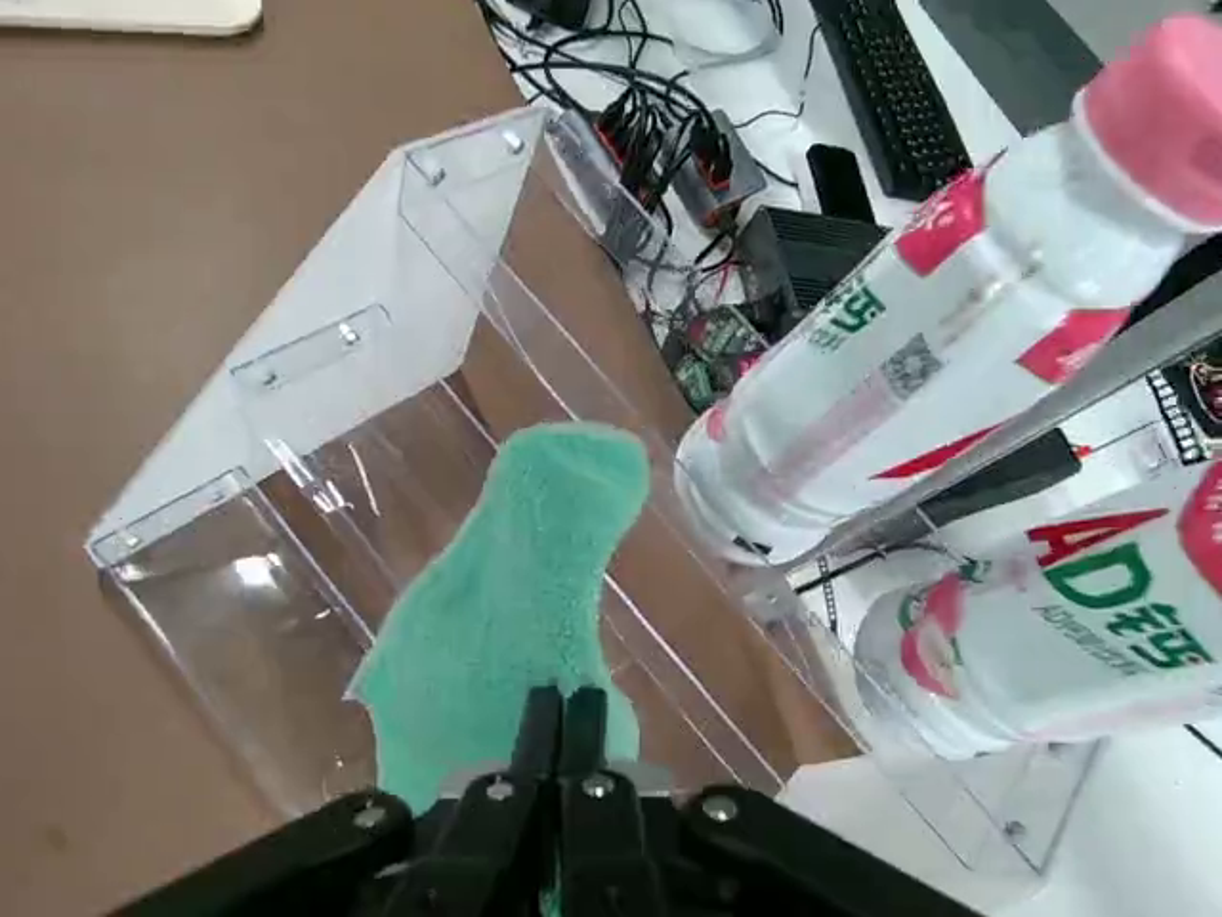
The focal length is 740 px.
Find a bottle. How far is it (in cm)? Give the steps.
Pixel: (986, 300)
Endpoints: (913, 221), (1044, 392)
Size in pixels = √((1044 - 913)² + (392 - 221)²) = 215 px
Real size ≈ 5.3 cm
Depth = focal length × real size / size in pixels = 740 × 5.3 / 215 = 18.2 cm
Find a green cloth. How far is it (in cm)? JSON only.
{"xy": [499, 619], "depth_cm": 16.5}
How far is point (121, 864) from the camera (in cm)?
32.8
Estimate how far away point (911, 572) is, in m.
0.571
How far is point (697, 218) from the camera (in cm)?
65.9
